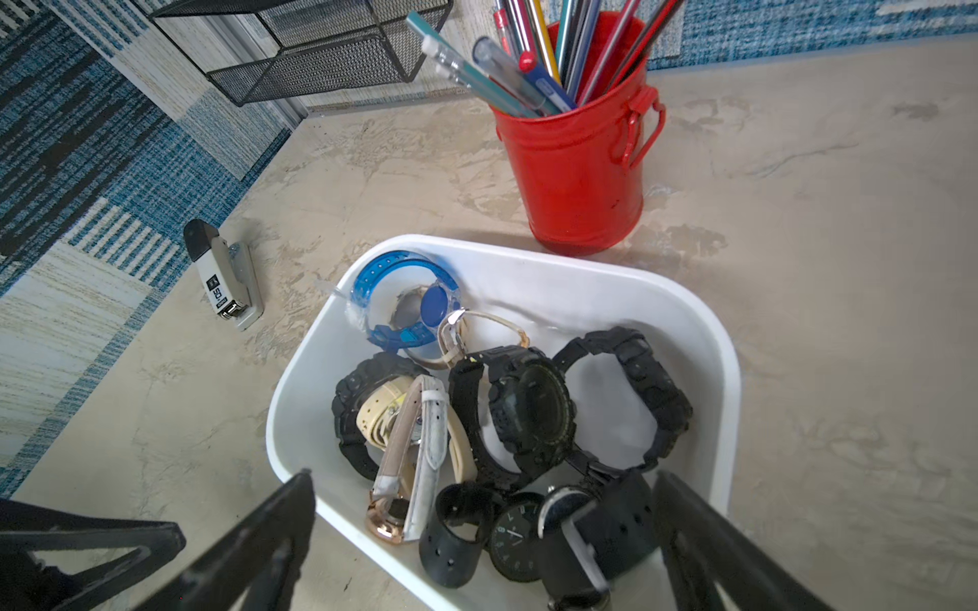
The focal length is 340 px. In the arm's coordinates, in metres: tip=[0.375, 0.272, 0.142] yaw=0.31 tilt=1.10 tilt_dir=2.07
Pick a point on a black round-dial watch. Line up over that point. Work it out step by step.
Black round-dial watch: pixel (516, 534)
Where the gripper would land: (538, 518)
Error right in the image ≈ -0.017 m
Error up in the image ≈ -0.005 m
Image right, in the arm's axes = (cos(yaw), sin(yaw)) = (cos(0.31), sin(0.31)) = (0.952, 0.305)
Image up, in the arm's axes = (-sin(yaw), cos(yaw)) = (-0.305, 0.952)
Move = error right · image right + error up · image up = -0.017 · (0.952, 0.305) + (-0.005) · (-0.305, 0.952) = (-0.015, -0.010) m
Target = tip + move = (0.375, 0.272) + (-0.015, -0.010) = (0.360, 0.262) m
Length of the move = √((-0.015)² + (-0.010)²) = 0.018 m
Already lined up (within 0.02 m)? 0.018 < 0.02, so yes
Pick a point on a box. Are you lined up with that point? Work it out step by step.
Box: pixel (709, 338)
Where the gripper would land: (538, 518)
Error right in the image ≈ 0.084 m
Error up in the image ≈ 0.063 m
Image right, in the arm's axes = (cos(yaw), sin(yaw)) = (cos(0.31), sin(0.31)) = (0.952, 0.305)
Image up, in the arm's axes = (-sin(yaw), cos(yaw)) = (-0.305, 0.952)
Move = error right · image right + error up · image up = 0.084 · (0.952, 0.305) + 0.063 · (-0.305, 0.952) = (0.061, 0.086) m
Target = tip + move = (0.375, 0.272) + (0.061, 0.086) = (0.436, 0.358) m
Length of the move = √(0.061² + 0.086²) = 0.105 m
Lined up (within 0.02 m)? 0.105 ≥ 0.02, so no
